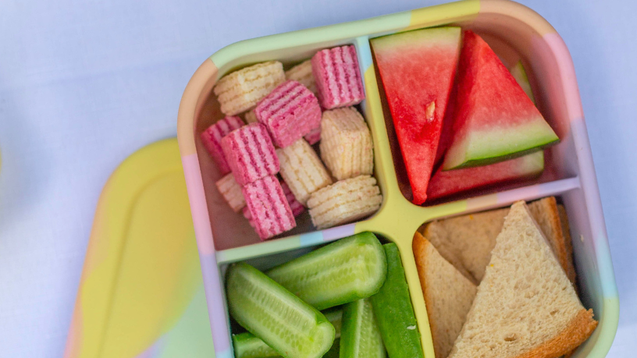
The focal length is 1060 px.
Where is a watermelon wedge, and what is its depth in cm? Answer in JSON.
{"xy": [418, 93], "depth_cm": 39.0}
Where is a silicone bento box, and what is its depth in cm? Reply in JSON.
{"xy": [397, 210], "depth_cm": 39.0}
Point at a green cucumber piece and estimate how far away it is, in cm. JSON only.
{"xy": [400, 325], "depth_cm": 38.6}
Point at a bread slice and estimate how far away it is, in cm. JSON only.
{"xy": [515, 311], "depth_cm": 39.2}
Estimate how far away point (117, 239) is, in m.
0.42
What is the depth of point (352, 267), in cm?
37.9
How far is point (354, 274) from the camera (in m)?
0.38
